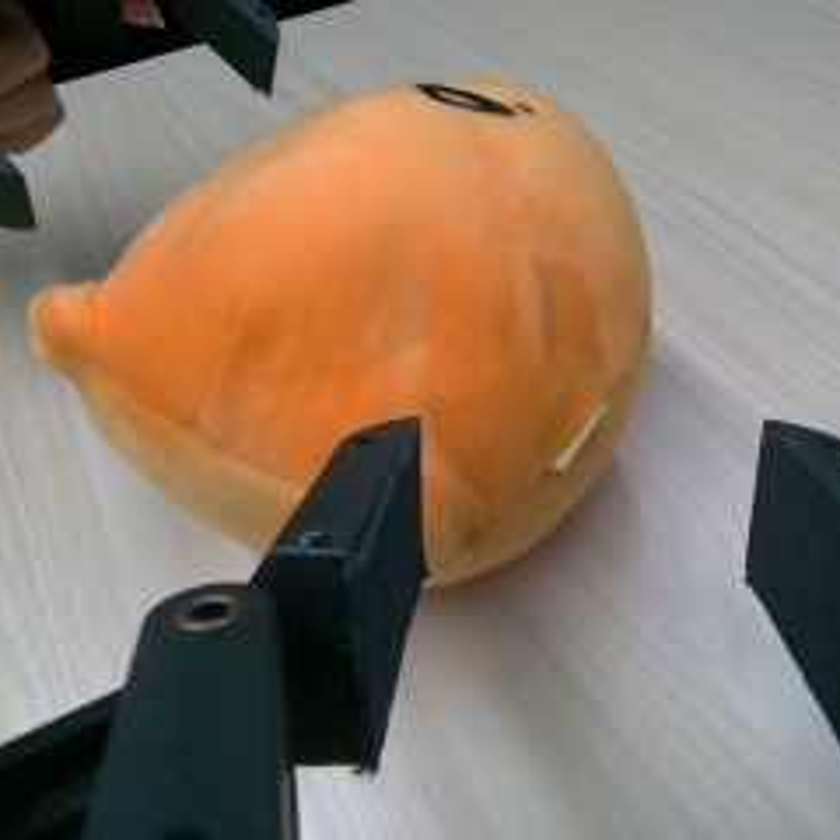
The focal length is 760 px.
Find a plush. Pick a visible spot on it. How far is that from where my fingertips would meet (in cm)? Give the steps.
Where the fingertips would meet: pixel (573, 464), depth: about 11.2 cm
Plush: pixel (393, 271), depth: about 15.3 cm
Ahead = object depth - fingertip depth = 15.3 - 11.2 = 4.1 cm
Right of the fingertips: about -3.3 cm
Down from the fingertips: about -3.6 cm
Total distance = sqrt(ahead^2 + right^2 + down^2) = sqrt(4.1^2 + (-3.3)^2 + (-3.6)^2) = 6.4 cm
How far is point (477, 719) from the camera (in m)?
0.184
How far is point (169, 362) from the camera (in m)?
0.155
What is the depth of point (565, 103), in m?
0.416
